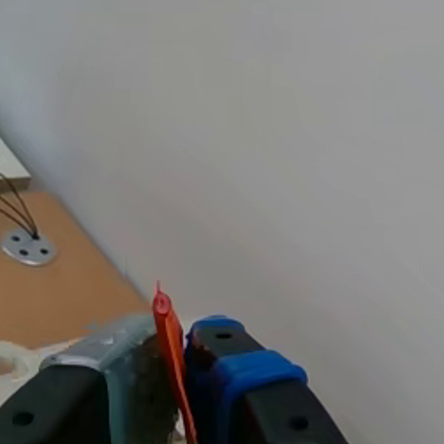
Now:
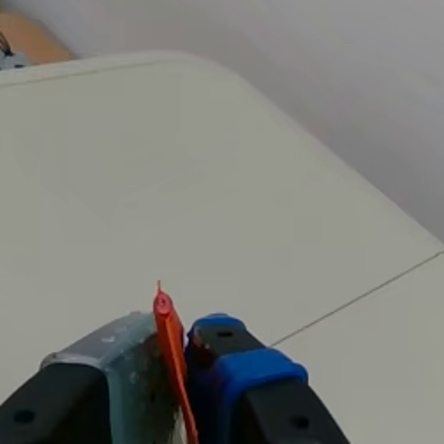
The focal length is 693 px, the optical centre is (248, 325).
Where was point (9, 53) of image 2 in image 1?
[36, 237]
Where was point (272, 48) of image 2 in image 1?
[277, 291]
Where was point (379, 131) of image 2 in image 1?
[364, 381]
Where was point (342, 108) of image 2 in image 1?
[334, 355]
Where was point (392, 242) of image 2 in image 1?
out of view
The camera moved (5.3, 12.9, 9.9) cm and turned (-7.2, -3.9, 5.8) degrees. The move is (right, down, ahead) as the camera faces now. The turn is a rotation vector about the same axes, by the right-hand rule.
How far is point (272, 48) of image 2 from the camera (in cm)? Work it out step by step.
Same point in image 1: (277, 291)
Lens distortion: small
Corrected for the turn = (277, 291) rotated by (7.2, 3.9, -5.8) degrees = (317, 197)
Shift in y = 197 - 48 = 149 px
Pixels from centre = 197 - 325 = -128 px
Depth = (focal length * move down - pixels from centre * move ahead) / shift = (693 * 12.9 - (-128) * 9.9) / 149 = (8939.7 - (-1267.2)) / 149 = 10206.9 / 149 = 68.5 cm
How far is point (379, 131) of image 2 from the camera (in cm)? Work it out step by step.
Same point in image 1: (364, 381)
Lens distortion: small
Corrected for the turn = (364, 381) rotated by (7.2, 3.9, -5.8) degrees = (414, 279)
Shift in y = 279 - 131 = 148 px
Pixels from centre = 279 - 325 = -46 px
Depth = (focal length * move down - pixels from centre * move ahead) / shift = (693 * 12.9 - (-46) * 9.9) / 148 = (8939.7 - (-455.4)) / 148 = 9395.1 / 148 = 63.5 cm
